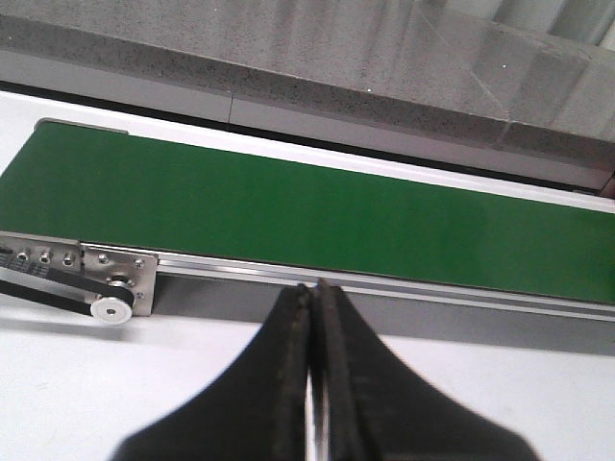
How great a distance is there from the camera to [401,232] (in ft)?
1.408

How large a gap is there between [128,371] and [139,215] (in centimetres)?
11.4

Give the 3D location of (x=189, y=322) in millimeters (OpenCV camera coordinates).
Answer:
(-97, 92, 386)

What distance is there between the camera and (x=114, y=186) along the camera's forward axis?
385 mm

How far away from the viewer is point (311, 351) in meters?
0.107

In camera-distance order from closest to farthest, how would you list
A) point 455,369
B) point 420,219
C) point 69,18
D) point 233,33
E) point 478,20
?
point 455,369, point 420,219, point 69,18, point 233,33, point 478,20

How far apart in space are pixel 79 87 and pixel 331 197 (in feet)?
1.211

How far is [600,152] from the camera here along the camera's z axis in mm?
688

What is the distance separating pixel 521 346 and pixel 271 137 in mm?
400

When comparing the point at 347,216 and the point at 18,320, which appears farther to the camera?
the point at 347,216

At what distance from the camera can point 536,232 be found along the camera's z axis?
481mm

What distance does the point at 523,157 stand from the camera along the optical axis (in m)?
0.703

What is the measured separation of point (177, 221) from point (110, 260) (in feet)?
0.187

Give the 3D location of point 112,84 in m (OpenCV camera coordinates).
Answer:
(-0.244, -0.156, 0.593)

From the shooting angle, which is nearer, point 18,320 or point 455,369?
point 18,320

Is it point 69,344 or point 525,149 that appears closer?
point 69,344

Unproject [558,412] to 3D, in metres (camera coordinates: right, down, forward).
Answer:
(0.212, 0.172, 0.402)

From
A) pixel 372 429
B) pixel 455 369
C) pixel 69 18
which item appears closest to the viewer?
pixel 372 429

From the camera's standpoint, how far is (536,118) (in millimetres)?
680

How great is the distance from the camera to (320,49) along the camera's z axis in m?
0.698

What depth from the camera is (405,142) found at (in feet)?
2.210

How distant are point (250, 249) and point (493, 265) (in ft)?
0.716

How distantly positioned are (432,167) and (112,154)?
46.0cm
